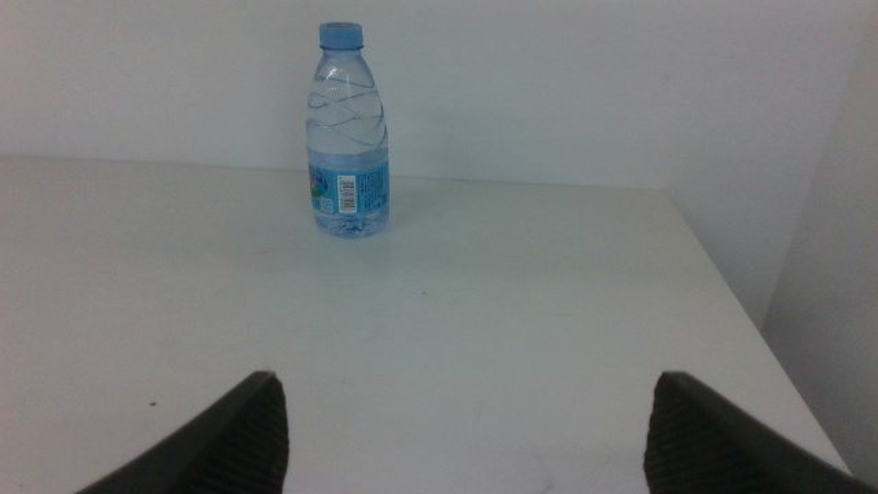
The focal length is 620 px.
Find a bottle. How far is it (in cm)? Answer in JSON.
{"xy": [346, 125], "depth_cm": 48.0}
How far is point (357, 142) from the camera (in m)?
0.486
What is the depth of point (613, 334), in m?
0.416
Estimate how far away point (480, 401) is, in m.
0.353
